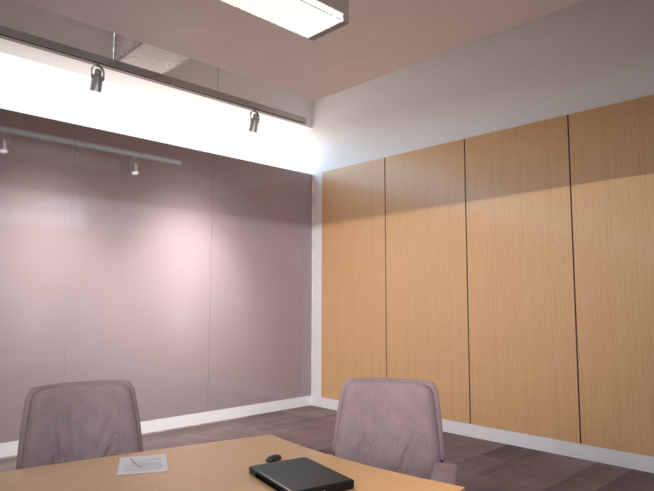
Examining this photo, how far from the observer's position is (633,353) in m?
4.63

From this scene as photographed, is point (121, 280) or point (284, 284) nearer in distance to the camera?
point (121, 280)

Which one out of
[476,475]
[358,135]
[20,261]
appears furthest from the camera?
[358,135]

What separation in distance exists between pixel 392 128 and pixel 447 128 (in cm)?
78

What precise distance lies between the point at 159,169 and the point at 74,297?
160 centimetres

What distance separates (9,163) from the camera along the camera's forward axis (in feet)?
16.6

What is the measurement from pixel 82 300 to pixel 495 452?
408 cm

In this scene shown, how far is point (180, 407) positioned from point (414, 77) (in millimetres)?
4485

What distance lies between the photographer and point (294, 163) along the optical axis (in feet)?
25.8

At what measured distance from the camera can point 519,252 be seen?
541 cm

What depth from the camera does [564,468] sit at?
4.58 meters

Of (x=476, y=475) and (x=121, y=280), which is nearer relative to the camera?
(x=476, y=475)

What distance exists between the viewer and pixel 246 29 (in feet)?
12.1

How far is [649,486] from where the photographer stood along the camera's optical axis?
163 inches

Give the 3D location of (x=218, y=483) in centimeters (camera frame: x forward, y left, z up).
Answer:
(185, 36, -78)

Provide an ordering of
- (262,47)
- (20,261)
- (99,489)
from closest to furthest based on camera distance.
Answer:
(99,489), (262,47), (20,261)

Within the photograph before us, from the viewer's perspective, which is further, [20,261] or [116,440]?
[20,261]

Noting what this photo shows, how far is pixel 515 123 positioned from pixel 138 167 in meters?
3.85

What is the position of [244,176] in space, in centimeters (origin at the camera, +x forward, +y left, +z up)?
(686, 99, 83)

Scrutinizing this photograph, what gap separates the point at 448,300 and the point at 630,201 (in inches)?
78.2

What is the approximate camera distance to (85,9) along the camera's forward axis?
11.3ft

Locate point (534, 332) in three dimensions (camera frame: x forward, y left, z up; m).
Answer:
(5.25, -1.92, -0.80)

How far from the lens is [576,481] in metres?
4.27
